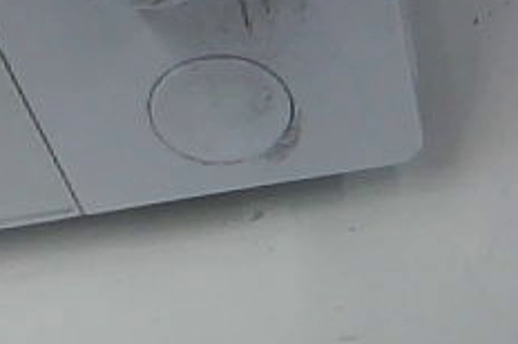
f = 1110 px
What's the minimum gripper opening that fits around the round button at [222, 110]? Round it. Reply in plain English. Close to 4 cm.
